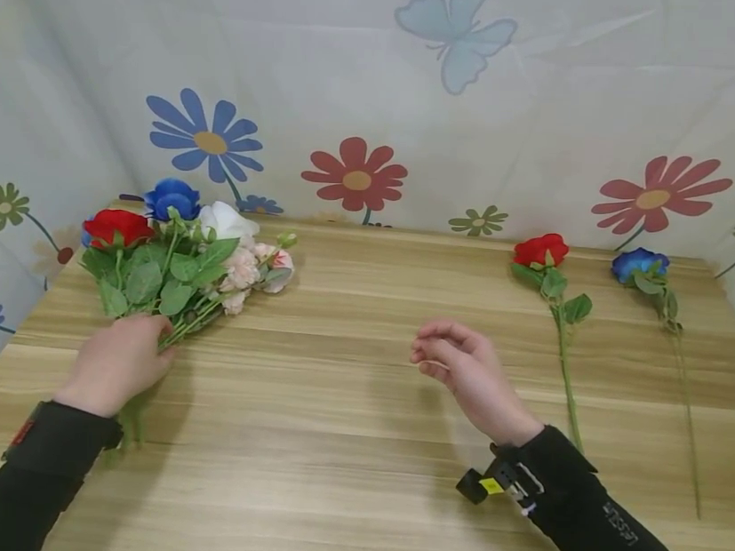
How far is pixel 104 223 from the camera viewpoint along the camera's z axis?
589 mm

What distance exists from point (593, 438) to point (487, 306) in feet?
0.74

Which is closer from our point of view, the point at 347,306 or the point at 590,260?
the point at 347,306

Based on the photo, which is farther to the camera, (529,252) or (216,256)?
(529,252)

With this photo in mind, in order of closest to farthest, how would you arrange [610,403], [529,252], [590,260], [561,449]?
1. [561,449]
2. [610,403]
3. [529,252]
4. [590,260]

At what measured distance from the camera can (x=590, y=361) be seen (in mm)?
575

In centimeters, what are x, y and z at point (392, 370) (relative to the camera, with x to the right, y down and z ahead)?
(3.2, 13.4, 55.4)

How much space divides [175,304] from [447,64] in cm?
44.0

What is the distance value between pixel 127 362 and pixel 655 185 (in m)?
0.68

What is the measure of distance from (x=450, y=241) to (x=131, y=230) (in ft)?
1.54

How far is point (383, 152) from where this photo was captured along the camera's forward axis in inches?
23.40

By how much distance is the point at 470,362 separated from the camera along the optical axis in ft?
1.31

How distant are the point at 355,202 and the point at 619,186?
380 mm

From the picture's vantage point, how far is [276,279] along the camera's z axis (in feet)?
2.01

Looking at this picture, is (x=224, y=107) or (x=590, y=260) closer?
(x=224, y=107)

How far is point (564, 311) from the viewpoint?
2.045ft

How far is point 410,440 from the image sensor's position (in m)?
0.49

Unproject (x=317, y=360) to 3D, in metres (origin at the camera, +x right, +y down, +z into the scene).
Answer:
(-0.065, 0.121, 0.558)

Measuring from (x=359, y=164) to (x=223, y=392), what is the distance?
0.37 metres

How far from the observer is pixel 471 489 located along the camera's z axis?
401 millimetres

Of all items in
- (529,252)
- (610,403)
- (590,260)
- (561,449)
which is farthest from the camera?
(590,260)

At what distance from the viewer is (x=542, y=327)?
23.93 inches

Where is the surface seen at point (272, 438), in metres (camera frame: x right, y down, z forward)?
(-0.107, 0.204, 0.489)
